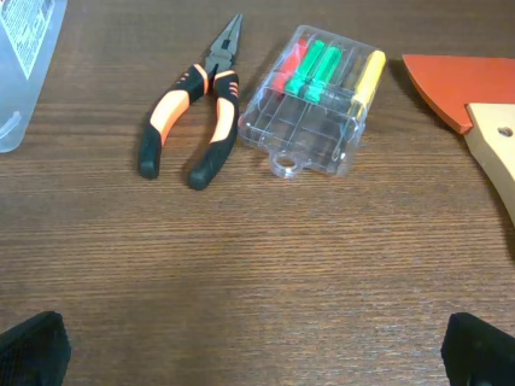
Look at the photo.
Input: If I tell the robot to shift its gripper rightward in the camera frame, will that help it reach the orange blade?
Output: yes
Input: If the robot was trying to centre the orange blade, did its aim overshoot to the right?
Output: no
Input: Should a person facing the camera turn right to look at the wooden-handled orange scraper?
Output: no
